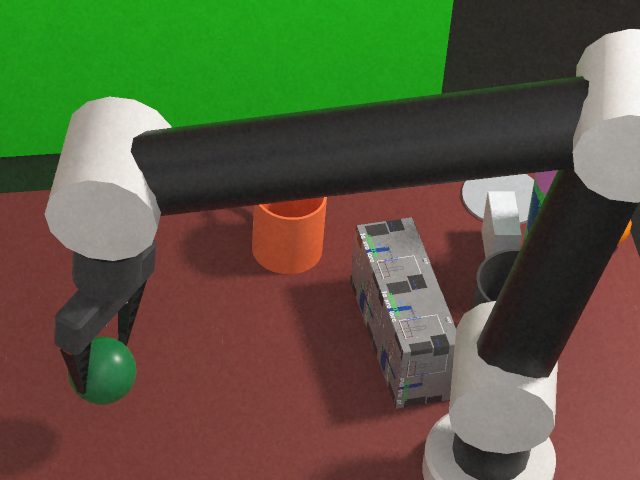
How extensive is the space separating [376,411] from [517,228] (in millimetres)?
264

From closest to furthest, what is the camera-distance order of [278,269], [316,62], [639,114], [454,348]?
[639,114], [454,348], [278,269], [316,62]

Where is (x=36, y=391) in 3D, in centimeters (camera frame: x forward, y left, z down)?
(230.8, 28.8, 15.4)

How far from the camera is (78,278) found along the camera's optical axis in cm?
208.8

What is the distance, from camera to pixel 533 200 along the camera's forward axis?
7.756ft

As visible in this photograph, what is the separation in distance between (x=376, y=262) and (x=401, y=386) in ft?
0.442

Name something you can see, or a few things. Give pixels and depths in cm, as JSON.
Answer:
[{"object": "ball", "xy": [108, 372], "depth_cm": 218.6}, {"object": "box", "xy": [404, 311], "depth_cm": 229.5}]

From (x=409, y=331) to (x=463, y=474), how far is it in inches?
6.17

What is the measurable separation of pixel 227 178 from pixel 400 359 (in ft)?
1.288

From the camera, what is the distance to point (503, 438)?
7.027ft

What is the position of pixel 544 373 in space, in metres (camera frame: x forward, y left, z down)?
(2.108, -0.208, 0.124)

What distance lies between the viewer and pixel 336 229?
249.2 cm

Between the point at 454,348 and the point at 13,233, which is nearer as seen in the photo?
the point at 454,348

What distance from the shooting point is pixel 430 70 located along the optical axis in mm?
3792

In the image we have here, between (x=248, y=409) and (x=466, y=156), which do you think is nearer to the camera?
(x=466, y=156)

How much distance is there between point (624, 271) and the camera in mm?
2474

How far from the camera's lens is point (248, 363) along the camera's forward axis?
2350 mm

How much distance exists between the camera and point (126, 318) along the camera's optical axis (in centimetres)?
220.3
